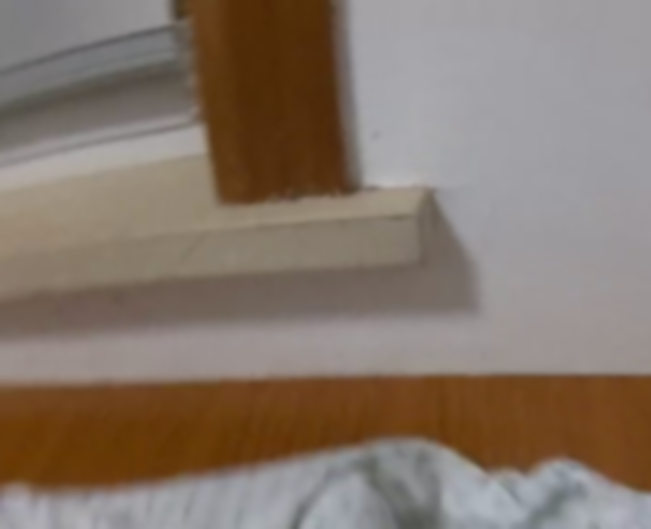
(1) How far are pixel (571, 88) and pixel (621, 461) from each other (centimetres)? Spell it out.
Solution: Eighteen centimetres
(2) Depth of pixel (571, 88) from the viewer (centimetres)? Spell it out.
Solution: Thirty centimetres
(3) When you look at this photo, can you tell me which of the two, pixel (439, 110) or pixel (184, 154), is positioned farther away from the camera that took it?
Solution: Pixel (184, 154)
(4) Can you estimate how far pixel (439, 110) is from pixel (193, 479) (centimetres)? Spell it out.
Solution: Twenty-one centimetres
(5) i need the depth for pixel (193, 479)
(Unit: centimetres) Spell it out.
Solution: Thirty-one centimetres
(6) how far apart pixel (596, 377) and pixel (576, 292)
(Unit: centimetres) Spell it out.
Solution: Five centimetres
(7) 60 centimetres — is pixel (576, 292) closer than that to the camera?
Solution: Yep
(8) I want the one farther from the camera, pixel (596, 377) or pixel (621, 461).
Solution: Pixel (596, 377)
